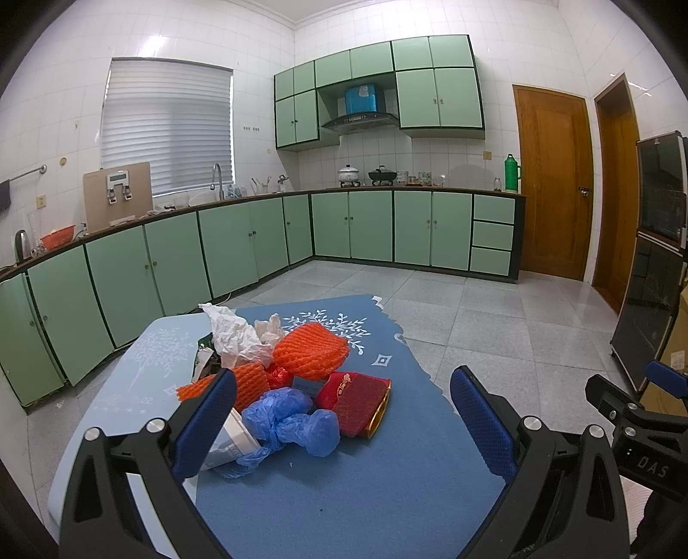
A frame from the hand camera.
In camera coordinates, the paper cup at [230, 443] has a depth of 202 mm.
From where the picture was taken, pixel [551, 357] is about 1024 mm away.
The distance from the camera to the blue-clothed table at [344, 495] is 197 mm.
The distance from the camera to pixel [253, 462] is 195 mm.
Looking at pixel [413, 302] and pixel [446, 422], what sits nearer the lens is pixel [446, 422].
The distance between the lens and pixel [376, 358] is 400 mm.
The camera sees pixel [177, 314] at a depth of 1582 mm.
